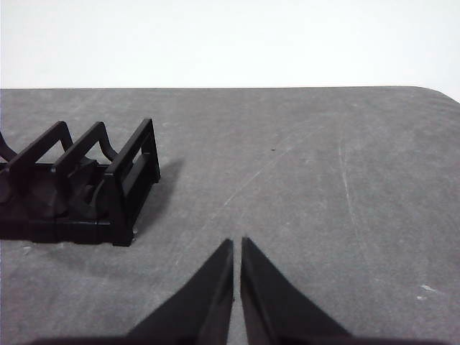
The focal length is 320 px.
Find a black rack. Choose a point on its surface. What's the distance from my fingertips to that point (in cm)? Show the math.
Where the fingertips would meet: at (238, 249), depth: about 12.3 cm
Black rack: at (75, 199), depth: about 29.1 cm
Forward = object depth - fingertip depth = 29.1 - 12.3 = 16.8 cm
Right of the fingertips: about -14.4 cm
Down from the fingertips: about -0.5 cm
Straight-line distance = sqrt(forward^2 + right^2 + down^2) = sqrt(16.8^2 + (-14.4)^2 + (-0.5)^2) = 22.1 cm
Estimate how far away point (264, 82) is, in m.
0.68
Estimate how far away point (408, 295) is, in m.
0.25
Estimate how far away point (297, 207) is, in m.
0.35
